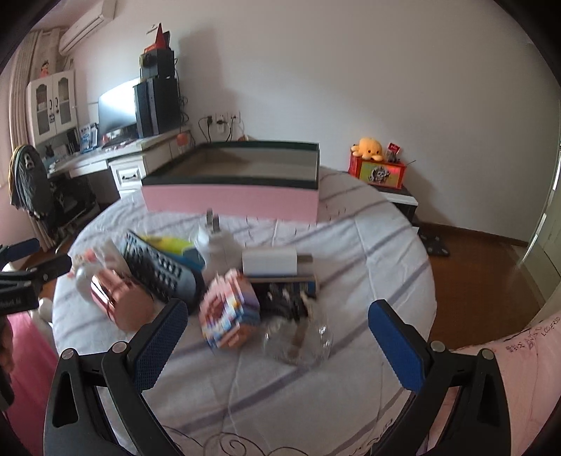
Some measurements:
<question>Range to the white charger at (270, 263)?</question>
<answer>Approximately 19.2 cm.</answer>
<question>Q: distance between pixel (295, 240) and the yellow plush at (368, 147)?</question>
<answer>Approximately 109.2 cm.</answer>
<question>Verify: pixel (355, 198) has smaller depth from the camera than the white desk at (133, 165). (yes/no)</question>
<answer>Yes.</answer>
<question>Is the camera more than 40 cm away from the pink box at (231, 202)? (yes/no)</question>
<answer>No.</answer>
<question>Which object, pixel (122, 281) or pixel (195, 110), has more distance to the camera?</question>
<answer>Pixel (195, 110).</answer>
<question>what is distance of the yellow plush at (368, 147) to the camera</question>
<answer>Approximately 107.0 cm.</answer>
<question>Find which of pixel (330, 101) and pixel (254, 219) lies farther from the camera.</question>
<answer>Pixel (330, 101).</answer>
